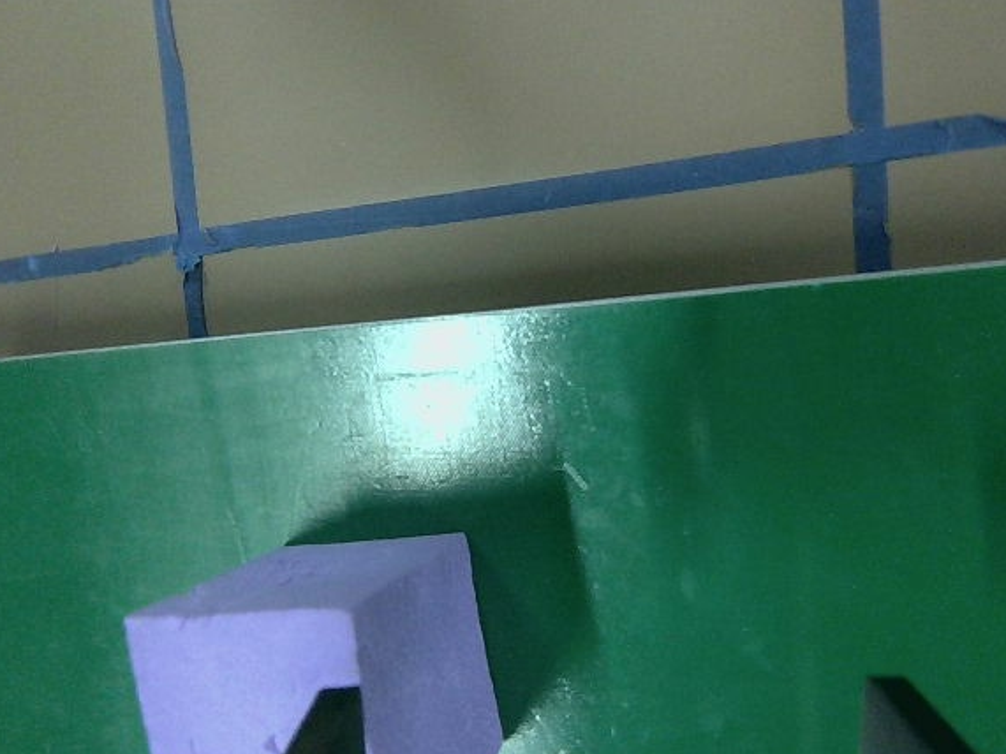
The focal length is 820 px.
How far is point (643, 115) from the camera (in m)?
0.259
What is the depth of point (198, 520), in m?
0.240
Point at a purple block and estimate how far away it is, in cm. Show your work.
Location: (235, 656)
Edges: (145, 726), (486, 664)
Size in the image = sqrt((486 - 145)**2 + (726 - 664)**2) = 347 px
Actual size ~ 8.2 cm
Distance from the camera = focal length * actual size / size in the image = 820 * 8.2 / 347 = 19.4 cm
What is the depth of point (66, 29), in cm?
31.7
